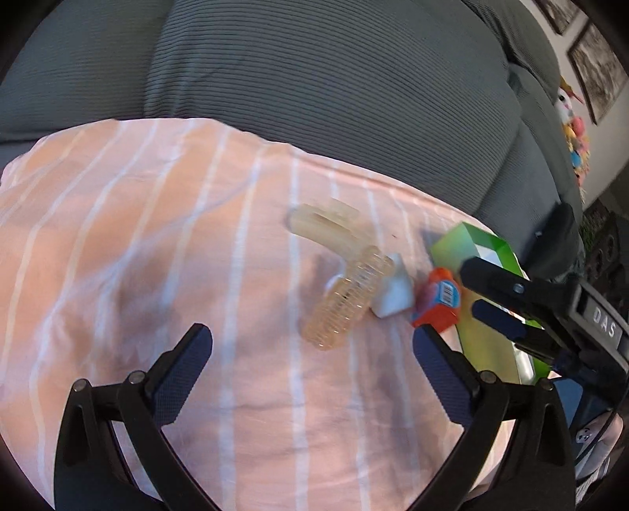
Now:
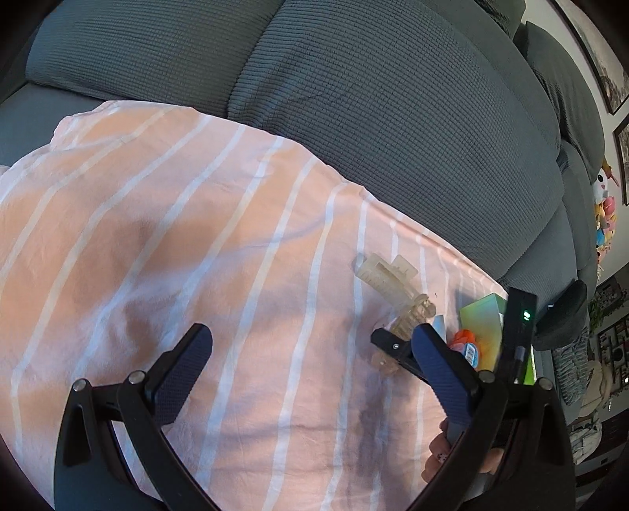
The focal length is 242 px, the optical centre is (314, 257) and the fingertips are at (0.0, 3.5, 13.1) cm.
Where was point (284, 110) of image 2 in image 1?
[191, 92]
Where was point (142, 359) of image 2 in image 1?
[79, 353]
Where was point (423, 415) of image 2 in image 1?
[405, 373]
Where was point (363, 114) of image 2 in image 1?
[266, 72]
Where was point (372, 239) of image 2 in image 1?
[307, 192]
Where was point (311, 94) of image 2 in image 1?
[211, 69]
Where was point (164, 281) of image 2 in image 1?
[92, 277]
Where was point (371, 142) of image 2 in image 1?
[282, 96]
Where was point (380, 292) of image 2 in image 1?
[322, 243]
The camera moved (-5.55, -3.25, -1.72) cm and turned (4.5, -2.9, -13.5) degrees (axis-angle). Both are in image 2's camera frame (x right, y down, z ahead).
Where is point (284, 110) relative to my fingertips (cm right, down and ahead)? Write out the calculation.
Match in image 1: (191, 92)
Lens distortion: too large to triangulate
Depth by eye: about 26.5 cm
Right of the camera: about -3.8 cm
Down from the camera: about -18.7 cm
Offset = (right, down, depth) - fingertips = (-3.8, -18.7, 26.5) - (0.0, 3.5, 13.1) = (-3.8, -22.2, 13.4) cm
Would the fingertips close on that exact spot? no
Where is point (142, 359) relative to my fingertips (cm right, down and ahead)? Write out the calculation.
Match in image 1: (79, 353)
Lens distortion: too large to triangulate
Depth by eye: about 11.6 cm
Right of the camera: about -11.1 cm
Down from the camera: about 6.5 cm
Offset = (right, down, depth) - fingertips = (-11.1, 6.5, 11.6) - (0.0, 3.5, 13.1) = (-11.1, 3.0, -1.5) cm
Would the fingertips close on that exact spot? no
